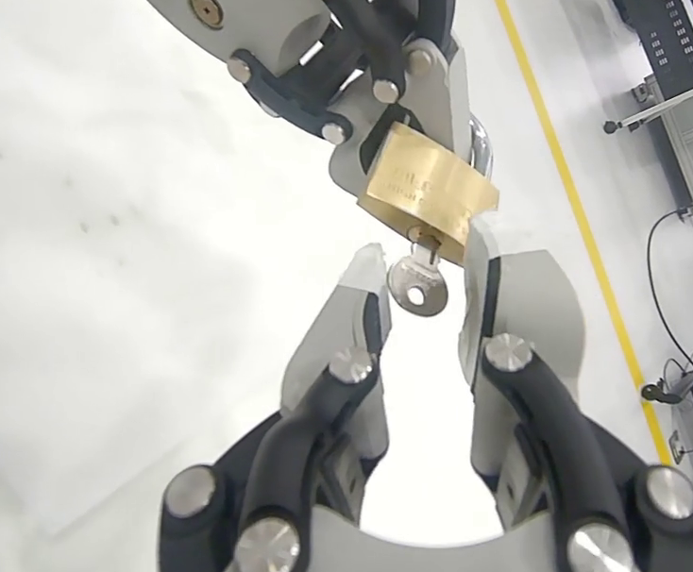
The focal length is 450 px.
direct distance the spot at x=515, y=38–the spot at x=438, y=243 (cm) ... 234
estimated depth of the spot at x=261, y=178 (cm) ... 36
depth of the spot at x=691, y=210 (cm) ... 259
nearer of the spot at x=589, y=365 and the spot at x=438, y=243 ... spot at x=438, y=243
the spot at x=589, y=365 → the spot at x=479, y=96 length (cm) ... 117
spatial distance the spot at x=691, y=210 to the spot at x=261, y=178 (cm) ... 323
the spot at x=423, y=65 depth value (cm) ... 13
